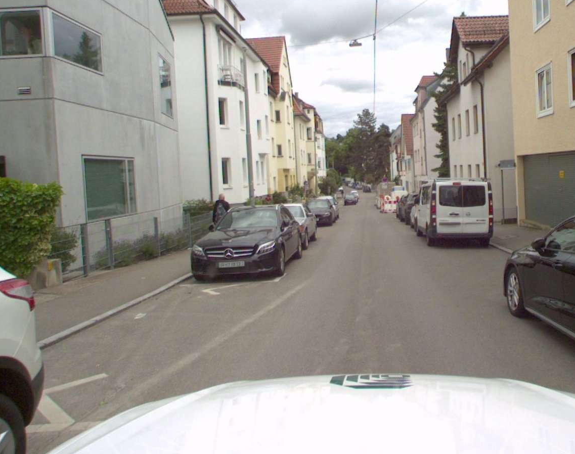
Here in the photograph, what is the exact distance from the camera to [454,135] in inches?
1150

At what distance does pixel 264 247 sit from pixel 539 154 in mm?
10978

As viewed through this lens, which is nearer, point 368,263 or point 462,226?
point 368,263

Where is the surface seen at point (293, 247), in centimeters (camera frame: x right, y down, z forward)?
(21, 45, 1173)

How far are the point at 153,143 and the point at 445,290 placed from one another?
480 inches

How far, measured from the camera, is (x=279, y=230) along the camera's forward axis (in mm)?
10667

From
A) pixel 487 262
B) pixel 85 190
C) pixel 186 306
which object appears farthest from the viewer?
pixel 85 190

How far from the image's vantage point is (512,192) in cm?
2094

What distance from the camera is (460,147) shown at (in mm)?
27095

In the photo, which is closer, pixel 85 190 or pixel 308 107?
pixel 85 190

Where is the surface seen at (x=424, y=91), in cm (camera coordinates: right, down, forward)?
(1358, -1321, 4617)

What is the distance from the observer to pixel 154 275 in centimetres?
1088

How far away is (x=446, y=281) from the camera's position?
8.63m

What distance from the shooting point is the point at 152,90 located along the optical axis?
17.0 meters

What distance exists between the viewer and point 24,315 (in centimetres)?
300

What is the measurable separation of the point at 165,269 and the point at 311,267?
3.35 metres

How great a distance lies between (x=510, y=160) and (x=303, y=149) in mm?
43049

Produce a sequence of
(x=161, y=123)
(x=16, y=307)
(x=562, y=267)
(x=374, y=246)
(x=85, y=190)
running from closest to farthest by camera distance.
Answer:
(x=16, y=307) < (x=562, y=267) < (x=85, y=190) < (x=374, y=246) < (x=161, y=123)

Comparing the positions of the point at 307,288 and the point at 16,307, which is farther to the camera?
the point at 307,288

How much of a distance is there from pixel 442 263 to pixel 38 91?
9.91m

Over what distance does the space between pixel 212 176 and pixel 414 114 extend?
1415 inches

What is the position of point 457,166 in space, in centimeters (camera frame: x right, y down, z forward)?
(1038, -363, 2825)

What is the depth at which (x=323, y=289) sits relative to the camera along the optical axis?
8394 millimetres
